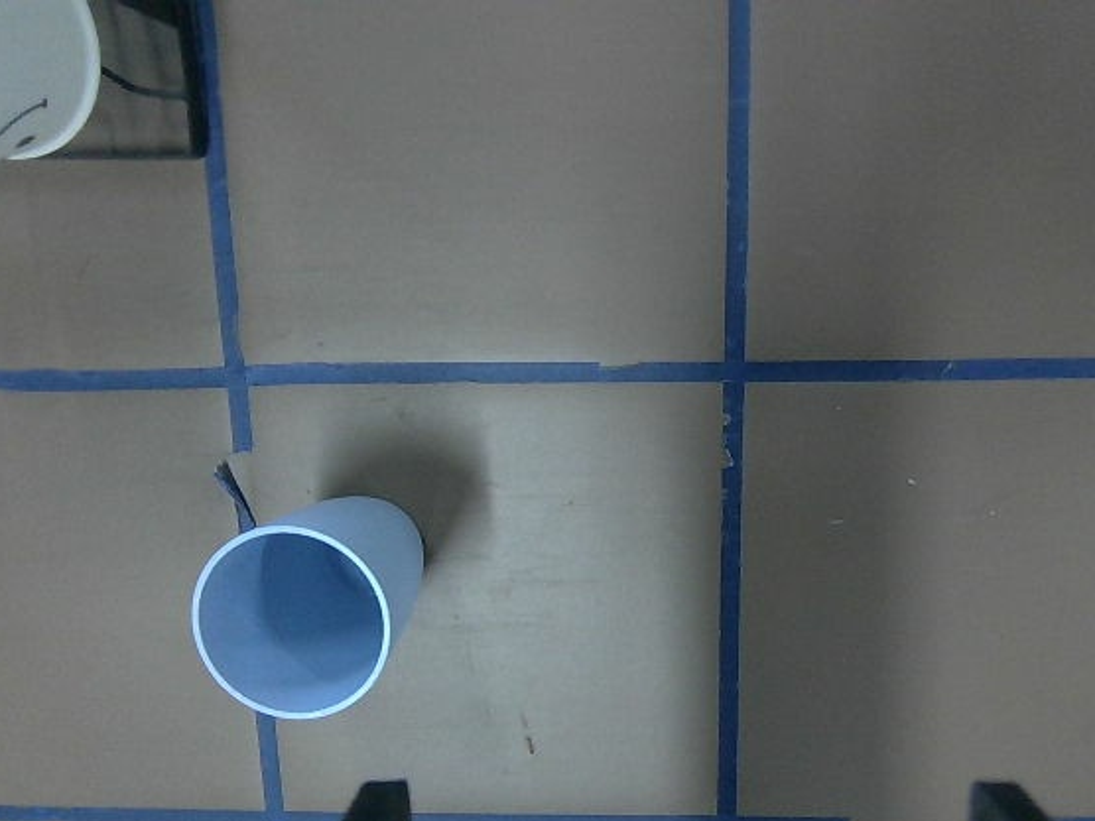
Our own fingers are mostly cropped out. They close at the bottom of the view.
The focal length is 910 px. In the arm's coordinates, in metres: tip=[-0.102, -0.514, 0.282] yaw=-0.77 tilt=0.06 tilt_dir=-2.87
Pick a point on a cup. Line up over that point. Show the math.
Cup: pixel (302, 605)
Where the gripper would land: (658, 497)
Gap right in the picture ≈ -0.168 m
Gap up in the picture ≈ -0.043 m
Picture right, in the arm's axes = (cos(yaw), sin(yaw)) = (cos(-0.77), sin(-0.77)) = (0.718, -0.696)
Picture up, in the arm's axes = (-sin(yaw), cos(yaw)) = (0.696, 0.718)
Move = gap right · picture right + gap up · picture up = -0.168 · (0.718, -0.696) + (-0.043) · (0.696, 0.718) = (-0.151, 0.086) m
New position = tip + move = (-0.102, -0.514) + (-0.151, 0.086) = (-0.253, -0.428) m
Distance to move = √((-0.151)² + 0.086²) = 0.174 m
Lined up already (within 0.02 m)? 0.174 ≥ 0.02, so no
